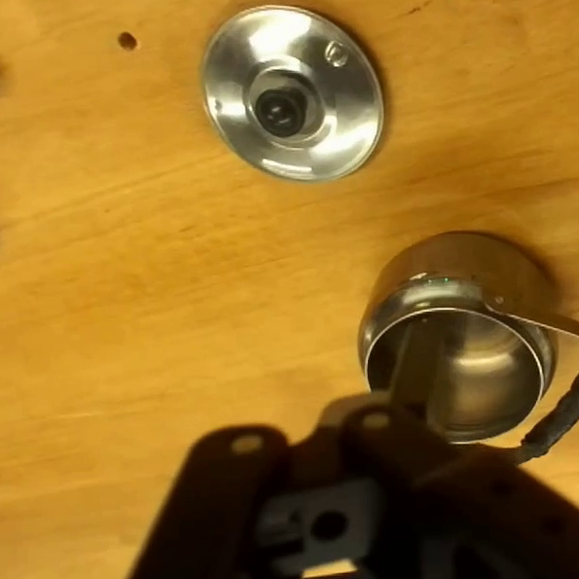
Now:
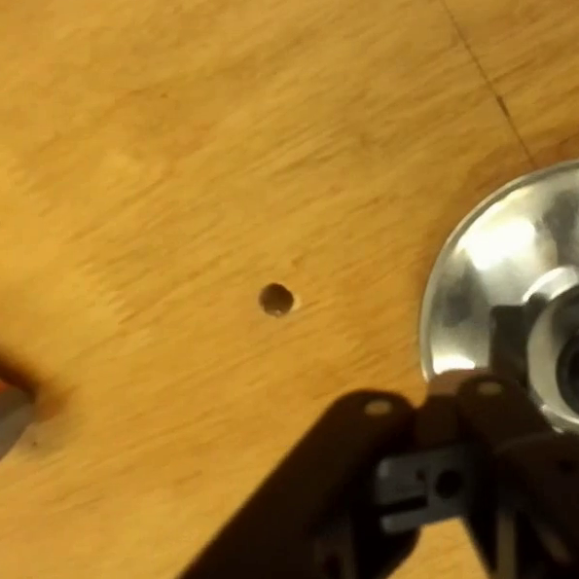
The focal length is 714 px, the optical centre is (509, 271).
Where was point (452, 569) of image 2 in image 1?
[216, 205]
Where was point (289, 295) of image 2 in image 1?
[134, 40]
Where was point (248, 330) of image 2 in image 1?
[111, 54]
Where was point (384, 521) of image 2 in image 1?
on the gripper
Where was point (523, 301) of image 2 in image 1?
[248, 71]
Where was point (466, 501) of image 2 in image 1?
on the gripper
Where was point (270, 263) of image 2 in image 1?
[124, 20]
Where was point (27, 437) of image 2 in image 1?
out of view
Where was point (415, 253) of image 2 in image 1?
[203, 33]
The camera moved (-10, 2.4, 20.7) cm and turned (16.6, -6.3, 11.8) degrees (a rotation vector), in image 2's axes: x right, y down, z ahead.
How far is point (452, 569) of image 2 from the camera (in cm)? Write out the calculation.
In image 1: (216, 205)
Lens distortion: small
Without the rotation = (216, 205) rotated by (-16.6, 6.3, -11.8) degrees = (312, 465)
Disparity in x = 312 - 452 = -140 px
Pixels from centre = 312 - 509 = -197 px
Depth = (focal length * move right - pixels from centre * move ahead) / disparity = (714 * (-10) - (-197) * 20.7) / (-140) = (-7140 - (-4077.9)) / (-140) = -3062.1 / (-140) = 21.9 cm
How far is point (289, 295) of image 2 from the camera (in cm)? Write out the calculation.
In image 1: (134, 40)
Lens distortion: small
Without the rotation = (134, 40) rotated by (-16.6, 6.3, -11.8) degrees = (224, 325)
Disparity in x = 224 - 289 = -65 px
Pixels from centre = 224 - 509 = -285 px
Depth = (focal length * move right - pixels from centre * move ahead) / disparity = (714 * (-10) - (-285) * 20.7) / (-65) = (-7140 - (-5899.5)) / (-65) = -1240.5 / (-65) = 19.1 cm
